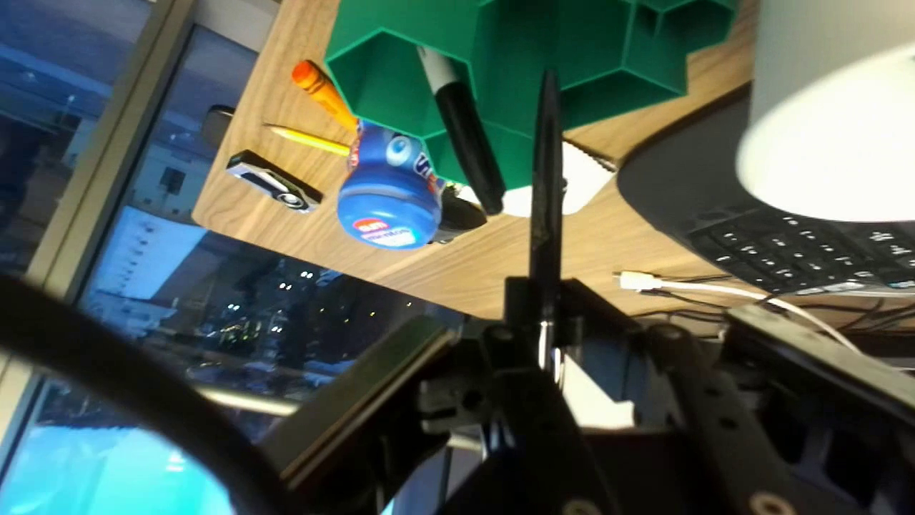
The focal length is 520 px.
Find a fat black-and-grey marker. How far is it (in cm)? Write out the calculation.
Location: (467, 143)
Edges: (448, 135), (480, 123)
Apparent size = sqrt((480 - 448)^2 + (135 - 123)^2) = 34 px
Real size: about 1.3 cm
Distance from the camera = focal length * real size / apparent size = 520 * 1.3 / 34 = 19.9 cm
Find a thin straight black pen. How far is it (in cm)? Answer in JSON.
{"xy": [547, 186], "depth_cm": 15.2}
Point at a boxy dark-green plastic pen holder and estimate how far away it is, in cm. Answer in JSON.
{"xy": [505, 83], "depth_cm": 20.6}
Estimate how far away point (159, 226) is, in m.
1.237
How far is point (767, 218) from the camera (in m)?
0.331
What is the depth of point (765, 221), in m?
0.334
